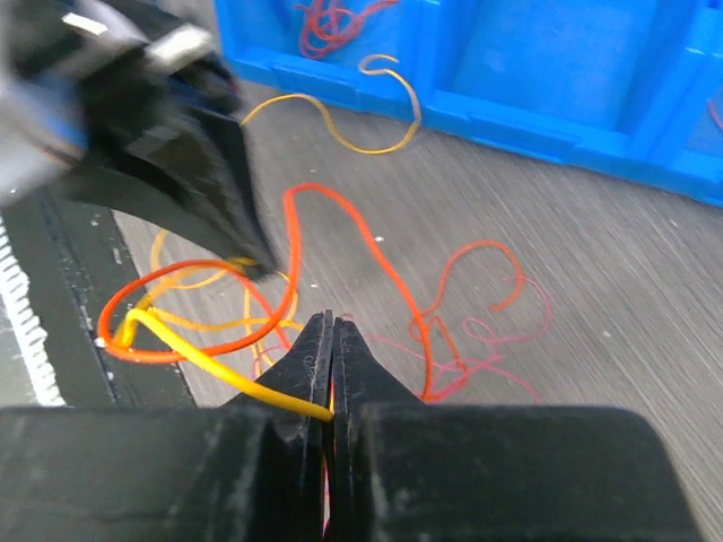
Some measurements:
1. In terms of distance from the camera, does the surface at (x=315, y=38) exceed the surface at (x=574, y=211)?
yes
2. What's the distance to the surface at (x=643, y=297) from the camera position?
approximately 34.1 cm
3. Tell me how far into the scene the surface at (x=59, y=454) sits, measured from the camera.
approximately 3.1 cm
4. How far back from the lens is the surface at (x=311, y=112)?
approximately 41.1 cm
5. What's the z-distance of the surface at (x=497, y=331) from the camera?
approximately 35.3 cm
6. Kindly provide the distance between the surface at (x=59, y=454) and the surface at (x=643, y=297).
approximately 37.6 cm
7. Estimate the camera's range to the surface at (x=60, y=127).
approximately 11.4 cm
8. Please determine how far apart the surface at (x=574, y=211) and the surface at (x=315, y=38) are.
approximately 25.6 cm
